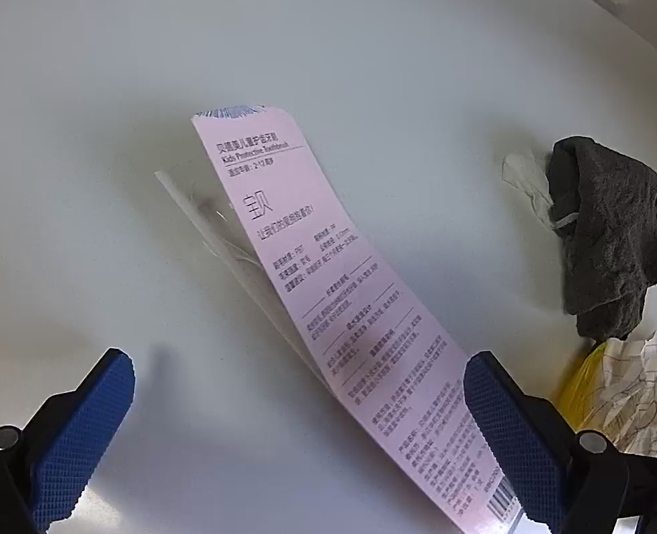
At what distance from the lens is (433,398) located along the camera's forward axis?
13.6 centimetres

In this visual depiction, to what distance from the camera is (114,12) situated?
7.01 inches

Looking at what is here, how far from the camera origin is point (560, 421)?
7.8 centimetres

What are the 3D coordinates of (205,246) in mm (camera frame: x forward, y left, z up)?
(147, 45, 7)

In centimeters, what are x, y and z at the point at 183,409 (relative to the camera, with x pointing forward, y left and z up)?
(12.6, 4.7, -4.8)

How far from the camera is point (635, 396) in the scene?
0.120 meters

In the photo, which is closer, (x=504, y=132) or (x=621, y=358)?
(x=621, y=358)

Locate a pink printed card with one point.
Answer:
[332,299]

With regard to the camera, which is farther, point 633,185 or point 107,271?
point 633,185

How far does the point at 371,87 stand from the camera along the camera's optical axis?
0.644 feet

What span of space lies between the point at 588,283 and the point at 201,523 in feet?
0.599

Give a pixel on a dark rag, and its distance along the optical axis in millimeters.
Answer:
(616, 232), 158 millimeters

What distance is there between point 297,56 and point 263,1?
5.4 cm

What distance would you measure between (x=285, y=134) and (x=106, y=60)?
11.4cm

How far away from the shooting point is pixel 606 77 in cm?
28.7

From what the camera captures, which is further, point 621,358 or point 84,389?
point 621,358

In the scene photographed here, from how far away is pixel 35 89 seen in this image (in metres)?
0.150

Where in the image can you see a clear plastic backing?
(199, 219)

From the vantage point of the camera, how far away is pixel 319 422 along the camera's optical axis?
13.5 cm

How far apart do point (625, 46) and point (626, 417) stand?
385mm
